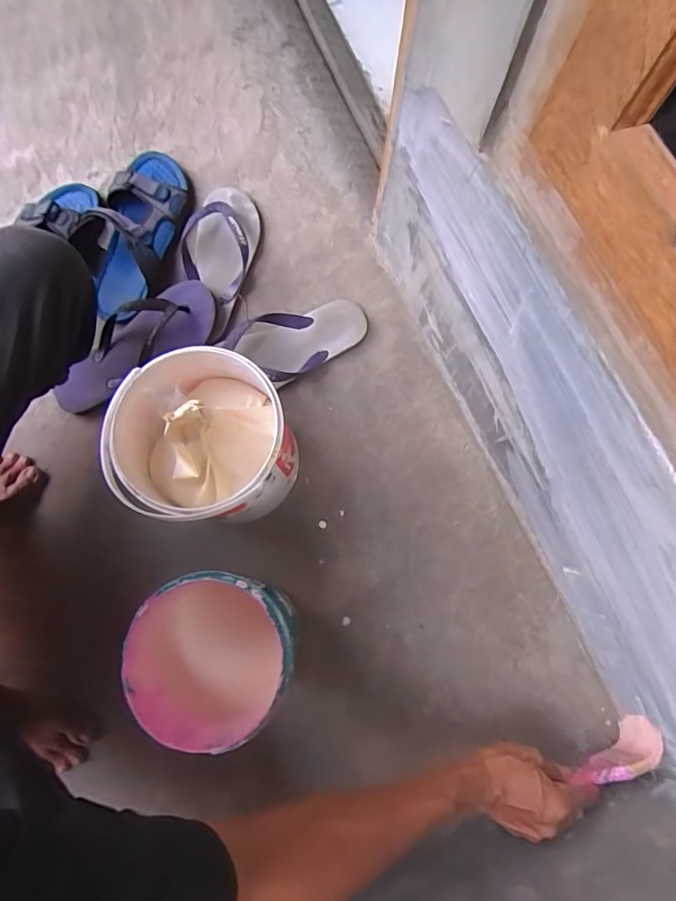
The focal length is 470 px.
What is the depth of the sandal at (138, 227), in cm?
72.5
